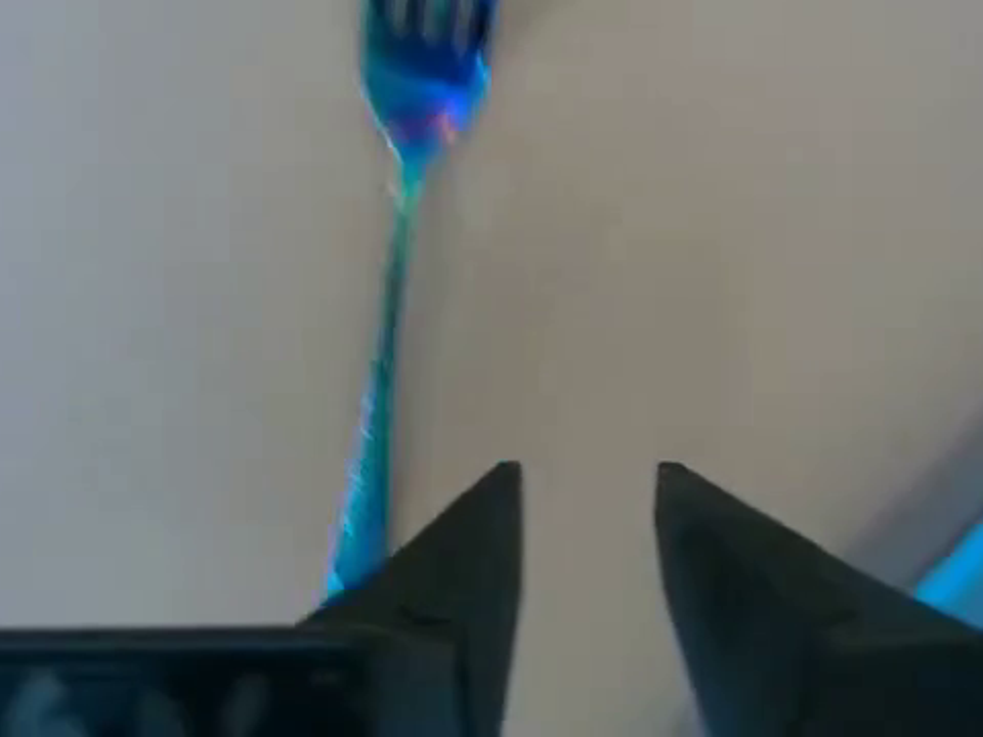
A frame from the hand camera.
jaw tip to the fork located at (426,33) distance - 0.091 m
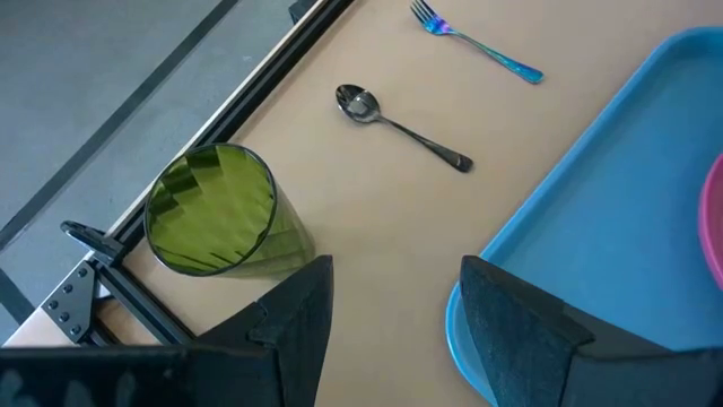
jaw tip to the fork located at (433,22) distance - 0.427 m
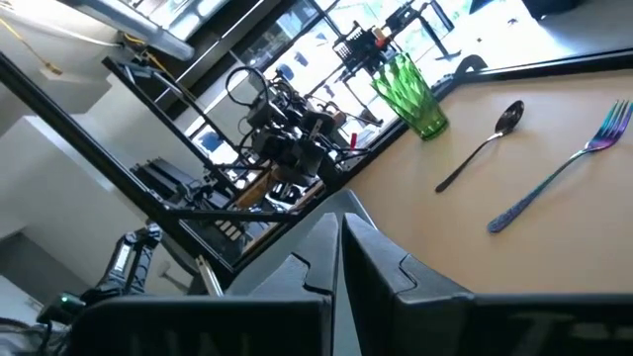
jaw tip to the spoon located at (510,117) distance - 0.423 m
